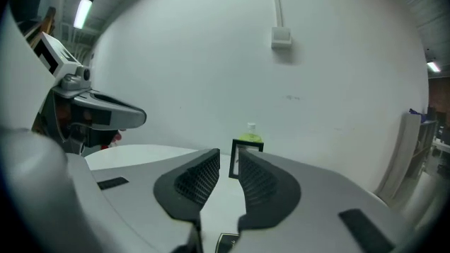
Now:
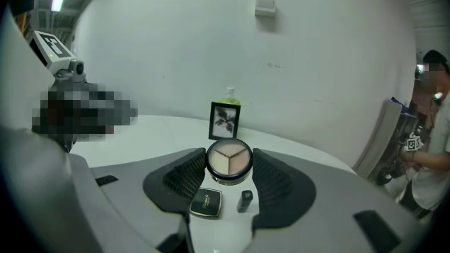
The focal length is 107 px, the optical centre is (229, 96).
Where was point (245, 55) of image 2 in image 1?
[264, 88]
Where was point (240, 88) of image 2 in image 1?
[260, 122]
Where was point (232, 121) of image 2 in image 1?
hidden
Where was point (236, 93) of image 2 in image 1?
[257, 129]
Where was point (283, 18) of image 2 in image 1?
[298, 48]
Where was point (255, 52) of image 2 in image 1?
[274, 85]
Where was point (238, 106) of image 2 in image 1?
[261, 144]
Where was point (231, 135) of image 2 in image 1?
hidden
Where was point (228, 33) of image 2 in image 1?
[246, 67]
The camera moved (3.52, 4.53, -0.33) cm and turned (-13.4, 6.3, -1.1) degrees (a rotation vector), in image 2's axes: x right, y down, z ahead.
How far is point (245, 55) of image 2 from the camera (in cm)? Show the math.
Match in image 1: (264, 88)
Lens distortion: small
With the camera's turn undone = (264, 88) rotated by (13.4, -6.3, 1.1) degrees = (253, 63)
Shift in x = 253 - 245 = 8 px, too small to triangulate
Depth by eye: about 47.9 cm
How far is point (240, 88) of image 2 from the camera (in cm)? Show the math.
Match in image 1: (260, 122)
Lens distortion: small
With the camera's turn undone = (260, 122) rotated by (13.4, -6.3, 1.1) degrees = (247, 97)
Shift in y = 97 - 88 = 9 px, too small to triangulate
Depth by eye: about 51.6 cm
